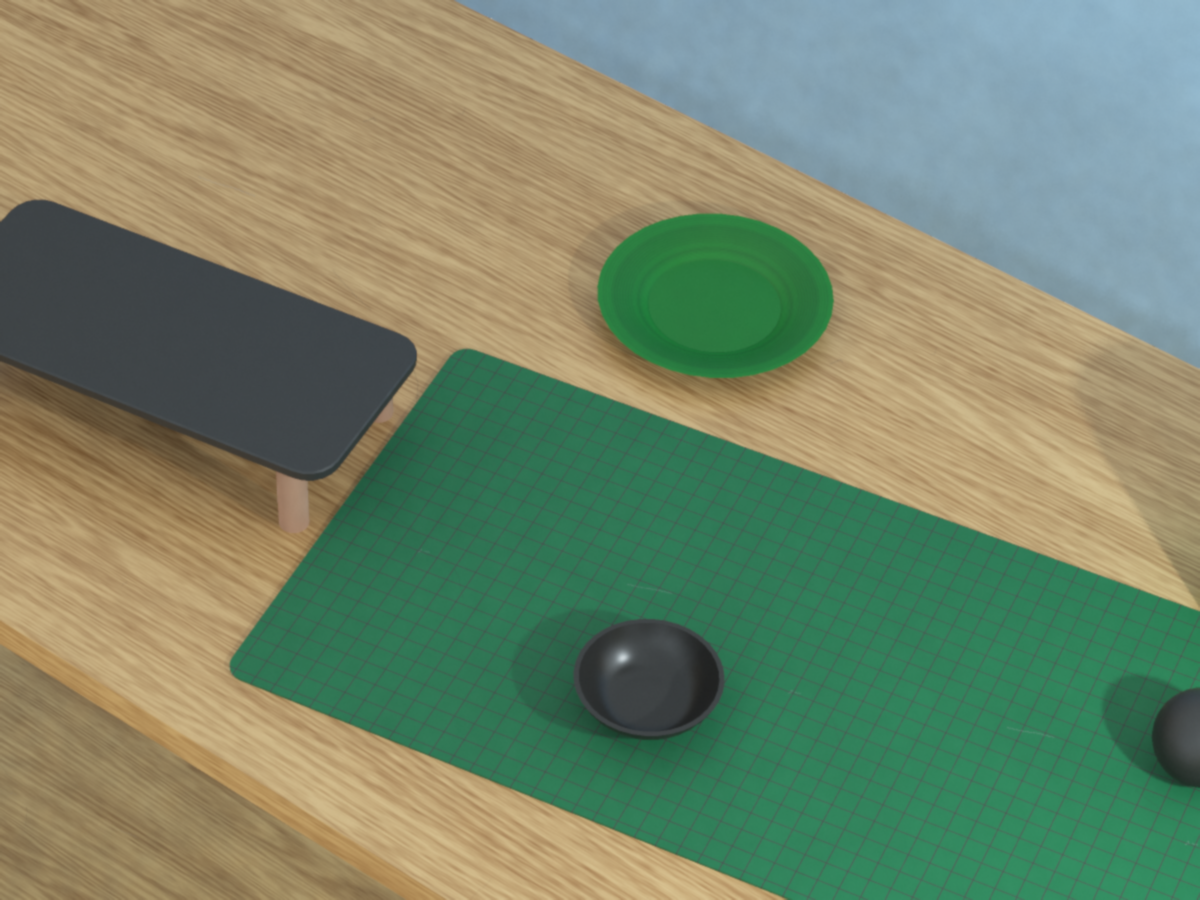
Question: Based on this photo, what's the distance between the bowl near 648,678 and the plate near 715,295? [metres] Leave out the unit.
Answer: 0.33

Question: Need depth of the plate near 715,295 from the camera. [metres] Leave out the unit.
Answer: 2.17

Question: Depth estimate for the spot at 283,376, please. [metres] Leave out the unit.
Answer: 2.03

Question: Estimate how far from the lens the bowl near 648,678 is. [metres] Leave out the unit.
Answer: 1.95

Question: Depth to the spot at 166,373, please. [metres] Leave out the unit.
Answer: 2.03

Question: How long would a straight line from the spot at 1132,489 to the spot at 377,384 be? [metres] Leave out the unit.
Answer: 0.47

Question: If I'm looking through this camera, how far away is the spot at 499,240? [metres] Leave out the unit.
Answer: 2.21

